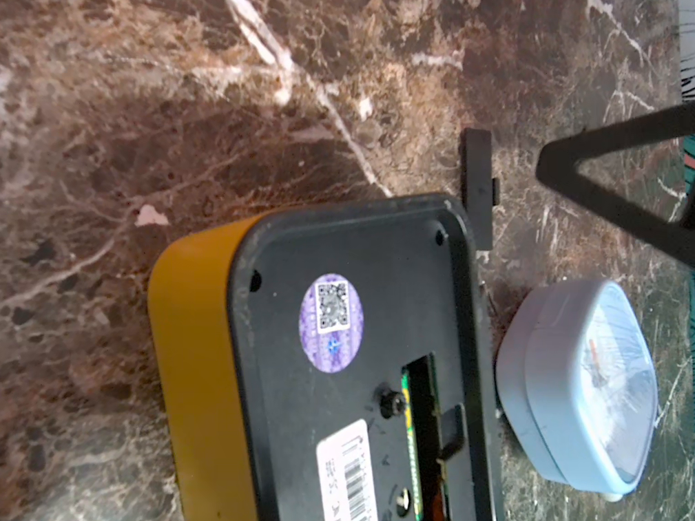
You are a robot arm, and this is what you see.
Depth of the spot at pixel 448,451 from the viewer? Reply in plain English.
From the lens, the spot at pixel 448,451 is about 15.6 cm away.

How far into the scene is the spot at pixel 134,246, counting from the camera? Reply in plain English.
From where the picture was taken, the spot at pixel 134,246 is about 11.5 cm away.

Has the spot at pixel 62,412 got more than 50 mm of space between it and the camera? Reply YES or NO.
YES.

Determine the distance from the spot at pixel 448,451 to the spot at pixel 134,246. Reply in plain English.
The spot at pixel 448,451 and the spot at pixel 134,246 sit about 11.6 cm from each other.

